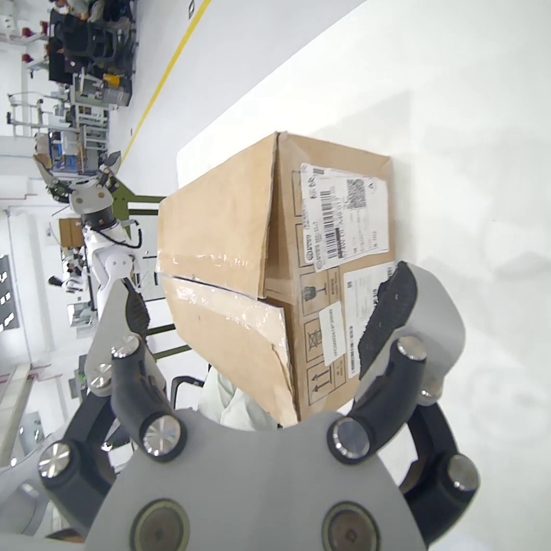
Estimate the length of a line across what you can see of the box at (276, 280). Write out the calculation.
Physical span ~ 23.4 cm
Endpoints: (276, 133), (276, 418)
Span in the image = 418 - 133 = 285 px
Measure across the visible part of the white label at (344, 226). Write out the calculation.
Physical span ~ 7.6 cm
Endpoints: (343, 172), (346, 261)
Span in the image = sqrt((346 - 343)**2 + (261 - 172)**2) = 89 px
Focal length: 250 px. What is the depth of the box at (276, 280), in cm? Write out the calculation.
Distance from the camera = focal length * physical span / span in the image = 250 * 23.4 / 285 = 20.5 cm
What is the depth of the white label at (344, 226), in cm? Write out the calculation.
Distance from the camera = focal length * physical span / span in the image = 250 * 7.6 / 89 = 21.3 cm
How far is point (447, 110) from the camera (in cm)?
21.2
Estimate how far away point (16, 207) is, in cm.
487.5
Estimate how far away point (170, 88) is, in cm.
242.6
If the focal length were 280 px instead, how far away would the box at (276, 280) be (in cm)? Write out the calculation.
Distance from the camera = focal length * physical span / span in the image = 280 * 23.4 / 285 = 23.0 cm
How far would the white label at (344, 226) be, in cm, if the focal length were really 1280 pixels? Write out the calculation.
Distance from the camera = focal length * physical span / span in the image = 1280 * 7.6 / 89 = 109.3 cm
